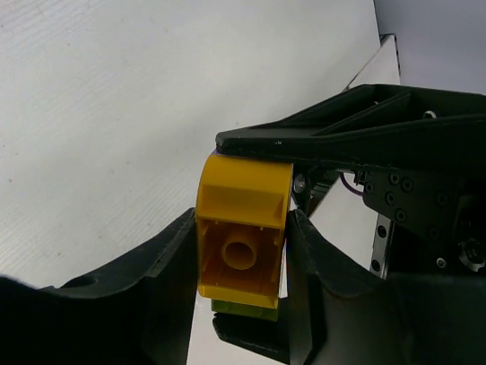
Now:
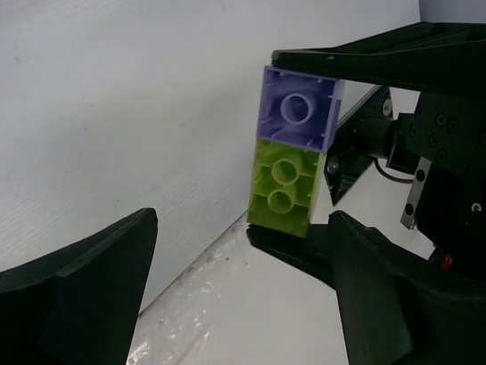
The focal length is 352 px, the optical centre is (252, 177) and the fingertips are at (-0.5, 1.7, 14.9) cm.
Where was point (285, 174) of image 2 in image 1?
[239, 258]
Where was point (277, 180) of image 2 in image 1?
[231, 265]
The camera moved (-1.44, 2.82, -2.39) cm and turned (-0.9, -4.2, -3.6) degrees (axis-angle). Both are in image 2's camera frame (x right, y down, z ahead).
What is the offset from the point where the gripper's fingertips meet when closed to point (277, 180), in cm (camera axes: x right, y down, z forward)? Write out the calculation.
Same point in image 1: (231, 265)
Lens distortion: small
Corrected for the turn = (231, 265) rotated by (0.9, 4.2, 3.6) degrees = (252, 258)
Parallax in y = 258 − 180 = 78 px
Pixels from centre = 258 − 177 = 81 px
Depth = (focal length × move down − pixels from centre × move ahead) / parallax = (352 × 2.82 − 81 × (-2.39)) / 78 = (992.64 − (-193.59)) / 78 = 1186.23 / 78 = 15.2 cm
Right of the camera = (x − centre x) × depth / focal length = (277 − 252) × 15.2 / 352 = 1.1 cm
Down from the camera = (y − centre y) × depth / focal length = (180 − 177) × 15.2 / 352 = 0.1 cm
From the fingertips = (right, down, depth) − fingertips = (1.1, 0.1, 15.2) − (-0.5, 1.7, 14.9) = (1.6, -1.6, 0.3) cm
Between the fingers? maybe
